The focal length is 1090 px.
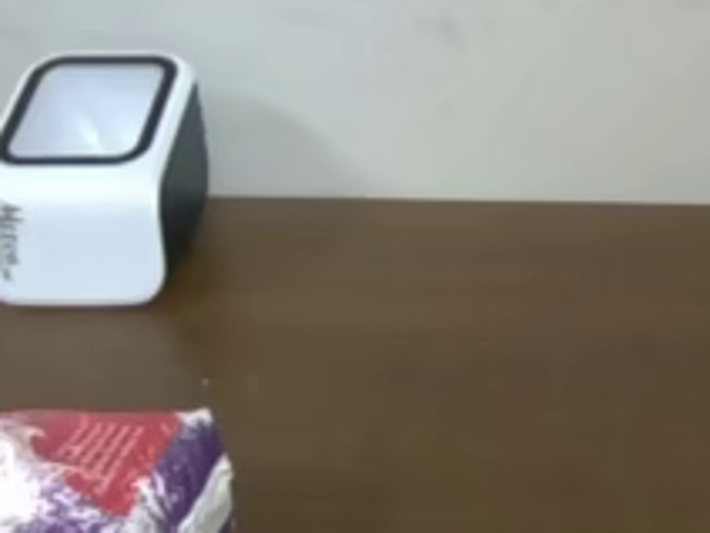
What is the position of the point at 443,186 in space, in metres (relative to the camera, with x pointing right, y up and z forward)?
(0.053, 0.046, 0.638)

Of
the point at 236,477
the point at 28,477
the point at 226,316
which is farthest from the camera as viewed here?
the point at 226,316

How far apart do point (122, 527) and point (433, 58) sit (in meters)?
0.378

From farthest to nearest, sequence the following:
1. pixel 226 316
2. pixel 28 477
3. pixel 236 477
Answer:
pixel 226 316
pixel 236 477
pixel 28 477

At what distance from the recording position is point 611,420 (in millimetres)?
418

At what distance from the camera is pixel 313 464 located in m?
0.412

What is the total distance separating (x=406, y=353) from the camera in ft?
1.573

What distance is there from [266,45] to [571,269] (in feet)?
0.708

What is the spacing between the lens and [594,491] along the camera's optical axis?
1.247 feet

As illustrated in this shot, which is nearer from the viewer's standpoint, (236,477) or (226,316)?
(236,477)

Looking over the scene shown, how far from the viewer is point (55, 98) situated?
580mm

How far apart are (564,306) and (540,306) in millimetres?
11

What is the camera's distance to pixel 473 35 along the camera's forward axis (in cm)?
59.6

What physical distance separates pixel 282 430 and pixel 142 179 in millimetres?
154

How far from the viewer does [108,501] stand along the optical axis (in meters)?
0.300

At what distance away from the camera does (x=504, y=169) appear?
0.625 m

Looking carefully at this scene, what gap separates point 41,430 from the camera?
1.084 ft

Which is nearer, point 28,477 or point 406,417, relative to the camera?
point 28,477

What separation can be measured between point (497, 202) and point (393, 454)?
0.787 feet

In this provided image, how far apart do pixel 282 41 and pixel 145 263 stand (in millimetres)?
161

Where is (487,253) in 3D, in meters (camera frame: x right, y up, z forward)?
(0.070, 0.007, 0.564)

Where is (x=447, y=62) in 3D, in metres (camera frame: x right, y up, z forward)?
(0.053, 0.112, 0.606)

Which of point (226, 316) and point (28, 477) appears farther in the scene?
point (226, 316)
